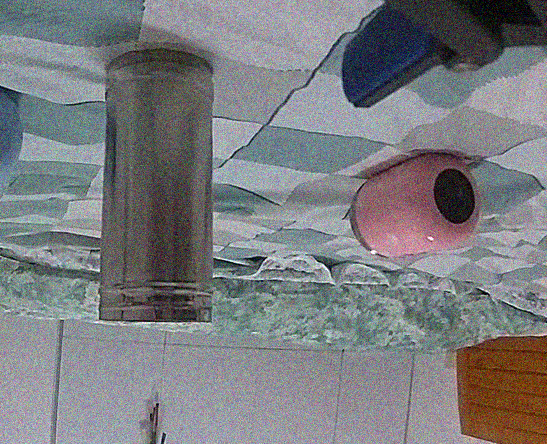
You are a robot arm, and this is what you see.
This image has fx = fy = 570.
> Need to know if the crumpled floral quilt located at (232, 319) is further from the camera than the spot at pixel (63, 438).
no
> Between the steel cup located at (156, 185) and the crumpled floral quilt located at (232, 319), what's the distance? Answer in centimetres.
Approximately 100.9 cm.
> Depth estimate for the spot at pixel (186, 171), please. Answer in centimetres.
29.4 cm or so.
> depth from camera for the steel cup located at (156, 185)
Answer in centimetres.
The steel cup located at (156, 185) sits about 28.5 cm away.
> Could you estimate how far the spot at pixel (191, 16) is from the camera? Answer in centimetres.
It's roughly 24.2 cm from the lens.
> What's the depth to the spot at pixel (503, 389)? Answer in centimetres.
Its depth is about 205.2 cm.
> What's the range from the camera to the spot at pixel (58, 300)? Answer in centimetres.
107.3 cm, roughly.
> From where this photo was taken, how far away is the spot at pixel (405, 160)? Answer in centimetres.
47.2 cm, roughly.
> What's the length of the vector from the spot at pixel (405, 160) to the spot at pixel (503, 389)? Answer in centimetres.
191.1 cm or so.
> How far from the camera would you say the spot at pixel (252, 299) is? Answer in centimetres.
I'd estimate 121.7 cm.
